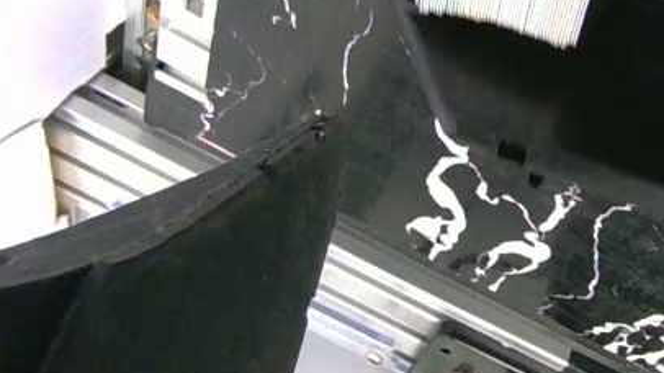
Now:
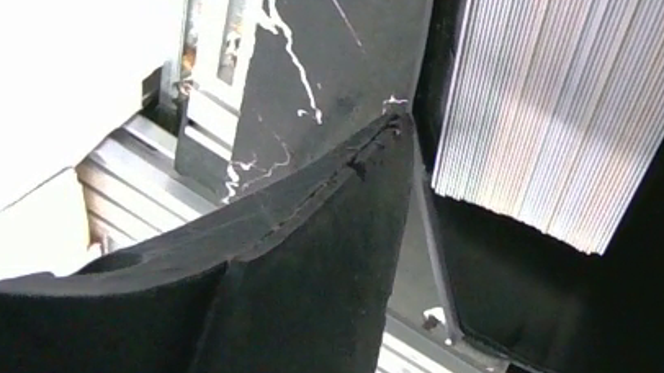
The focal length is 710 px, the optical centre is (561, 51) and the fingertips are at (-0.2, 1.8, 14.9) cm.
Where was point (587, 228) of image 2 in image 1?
[560, 20]
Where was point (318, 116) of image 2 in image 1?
[292, 20]
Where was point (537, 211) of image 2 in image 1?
[513, 12]
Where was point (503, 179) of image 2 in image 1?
out of view
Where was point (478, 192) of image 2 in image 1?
[459, 3]
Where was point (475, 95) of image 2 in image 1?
out of view
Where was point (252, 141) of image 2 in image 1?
[227, 61]
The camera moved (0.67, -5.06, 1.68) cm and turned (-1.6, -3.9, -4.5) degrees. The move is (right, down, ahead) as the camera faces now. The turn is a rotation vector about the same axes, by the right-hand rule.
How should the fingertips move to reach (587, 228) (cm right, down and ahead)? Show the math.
Same point in image 1: (560, 20)
Lens distortion: small
Without the rotation = (560, 20) rotated by (1.6, 3.9, 4.5) degrees = (612, 2)
Disparity in y = 2 - 228 = -226 px
Pixels from centre = 2 - 51 = -49 px
Depth = (focal length · move down - pixels from centre · move ahead) / disparity = (710 · (-5.06) - (-49) · 1.68) / (-226) = (-3592.6 - (-82.32)) / (-226) = -3510.28 / (-226) = 15.5 cm
Right of the camera = (x - centre x) · depth / focal length = (587 - 561) · 15.5 / 710 = 0.6 cm
Down from the camera = (y - centre y) · depth / focal length = (228 - 51) · 15.5 / 710 = 3.9 cm
From the fingertips = (right, down, depth) - fingertips = (0.6, 3.9, 15.5) - (-0.2, 1.8, 14.9) = (0.8, 2.1, 0.6) cm
If I closed now, would that point be between the fingertips? maybe
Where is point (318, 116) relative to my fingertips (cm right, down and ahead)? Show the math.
Same point in image 1: (292, 20)
Lens distortion: small
Without the rotation = (292, 20) rotated by (1.6, 3.9, 4.5) degrees = (349, -18)
Disparity in y = -18 - 116 = -134 px
Pixels from centre = -18 - 51 = -69 px
Depth = (focal length · move down - pixels from centre · move ahead) / disparity = (710 · (-5.06) - (-69) · 1.68) / (-134) = (-3592.6 - (-115.92)) / (-134) = -3476.68 / (-134) = 25.9 cm
Right of the camera = (x - centre x) · depth / focal length = (318 - 561) · 25.9 / 710 = -8.9 cm
Down from the camera = (y - centre y) · depth / focal length = (116 - 51) · 25.9 / 710 = 2.4 cm
From the fingertips = (right, down, depth) - fingertips = (-8.9, 2.4, 25.9) - (-0.2, 1.8, 14.9) = (-8.7, 0.6, 11.0) cm
If I closed now, would that point be between the fingertips? no
